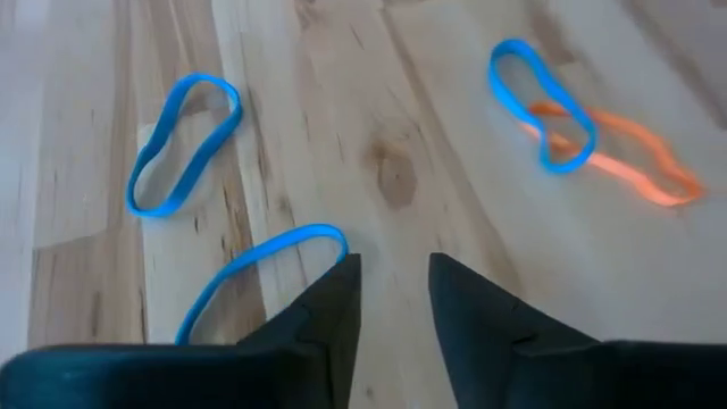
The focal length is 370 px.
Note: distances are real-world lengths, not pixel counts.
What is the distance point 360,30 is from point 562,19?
0.360 feet

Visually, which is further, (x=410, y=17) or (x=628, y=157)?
(x=410, y=17)

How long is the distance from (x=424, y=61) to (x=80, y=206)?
17.2cm

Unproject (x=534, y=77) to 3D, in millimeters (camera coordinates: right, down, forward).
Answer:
(84, -64, 181)

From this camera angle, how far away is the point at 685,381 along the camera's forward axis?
3.6cm

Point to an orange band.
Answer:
[631,165]

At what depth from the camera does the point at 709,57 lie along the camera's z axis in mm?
187

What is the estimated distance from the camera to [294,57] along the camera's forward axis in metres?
0.188

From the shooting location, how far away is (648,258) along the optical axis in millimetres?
147

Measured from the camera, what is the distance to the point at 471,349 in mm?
75

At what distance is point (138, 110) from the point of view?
0.175 metres

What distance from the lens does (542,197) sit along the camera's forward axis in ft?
0.516

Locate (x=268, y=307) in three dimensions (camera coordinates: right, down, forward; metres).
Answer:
(-0.037, 0.038, 0.140)

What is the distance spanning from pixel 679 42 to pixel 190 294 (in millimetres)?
266

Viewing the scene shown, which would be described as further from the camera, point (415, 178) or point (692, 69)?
point (692, 69)

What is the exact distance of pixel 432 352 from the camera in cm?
13.4

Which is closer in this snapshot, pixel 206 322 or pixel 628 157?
pixel 206 322

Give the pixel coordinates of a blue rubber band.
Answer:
[256, 278]

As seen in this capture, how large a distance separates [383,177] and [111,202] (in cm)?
11.7
